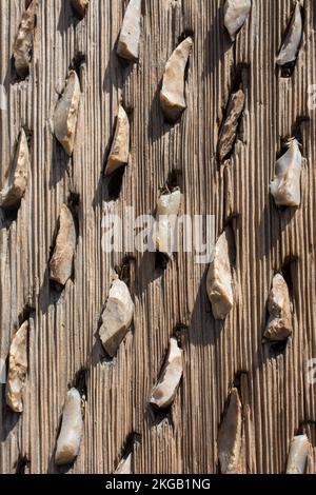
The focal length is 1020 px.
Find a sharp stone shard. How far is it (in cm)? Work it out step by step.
Pixel: (17, 369)
Opposite edges: (14, 411), (24, 321)
Apparent size = sqrt((24 - 14)**2 + (411 - 321)**2) = 91 px
True size ~ 4.3 cm
Depth = focal length * true size / apparent size = 1020 * 4.3 / 91 = 48.2 cm
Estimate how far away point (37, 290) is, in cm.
49.0
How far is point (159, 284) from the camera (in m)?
0.478
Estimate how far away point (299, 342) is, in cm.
46.4
